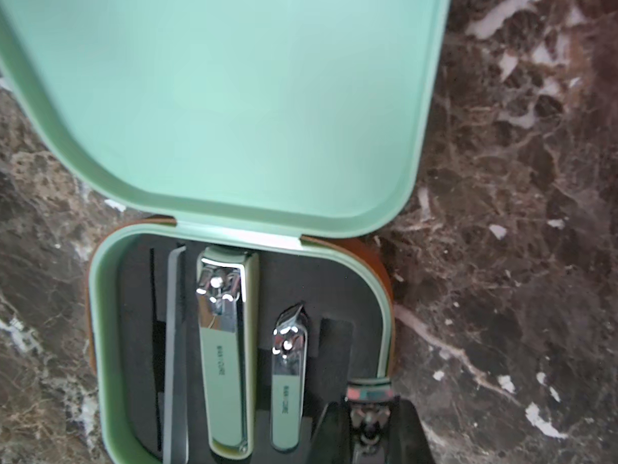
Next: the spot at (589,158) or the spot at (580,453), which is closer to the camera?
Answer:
The spot at (589,158)
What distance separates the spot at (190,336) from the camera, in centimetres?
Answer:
Around 13.6 centimeters
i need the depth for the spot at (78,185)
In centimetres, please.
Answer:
Around 14.7 centimeters
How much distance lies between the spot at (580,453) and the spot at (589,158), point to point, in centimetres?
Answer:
Around 11.4 centimeters
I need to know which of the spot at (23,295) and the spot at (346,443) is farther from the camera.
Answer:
The spot at (23,295)
